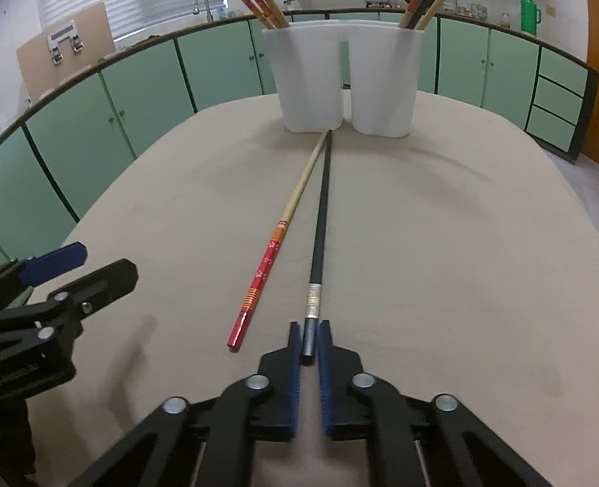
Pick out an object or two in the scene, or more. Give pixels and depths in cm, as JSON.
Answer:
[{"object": "black chopstick", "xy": [322, 220], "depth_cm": 16.9}, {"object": "white two-compartment holder", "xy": [310, 78], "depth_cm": 21.9}, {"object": "red-and-tan chopstick", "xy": [276, 240], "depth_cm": 16.0}, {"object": "beige table", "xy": [462, 268], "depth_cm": 13.2}]

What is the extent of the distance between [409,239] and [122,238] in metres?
0.223

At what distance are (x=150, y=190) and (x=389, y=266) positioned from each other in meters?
0.238

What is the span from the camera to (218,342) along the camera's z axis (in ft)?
0.405

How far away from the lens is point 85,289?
9.0 cm

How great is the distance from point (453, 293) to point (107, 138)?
4.689 ft

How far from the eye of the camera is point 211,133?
12.58 inches

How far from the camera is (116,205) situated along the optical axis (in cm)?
24.3

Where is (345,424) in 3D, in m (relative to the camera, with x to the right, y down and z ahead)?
(0.012, 0.049, 0.061)

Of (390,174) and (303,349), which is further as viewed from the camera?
(390,174)

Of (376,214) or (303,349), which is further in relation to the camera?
(376,214)

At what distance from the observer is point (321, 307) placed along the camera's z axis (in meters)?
0.130

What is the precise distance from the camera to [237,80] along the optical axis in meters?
1.382

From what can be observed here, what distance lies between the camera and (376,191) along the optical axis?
18.7 cm

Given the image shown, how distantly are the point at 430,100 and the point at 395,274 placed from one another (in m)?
0.310

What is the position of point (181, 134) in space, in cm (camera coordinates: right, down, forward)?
(-17.4, -16.3, 34.9)

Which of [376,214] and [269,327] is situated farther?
[376,214]

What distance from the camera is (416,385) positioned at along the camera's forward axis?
0.312ft
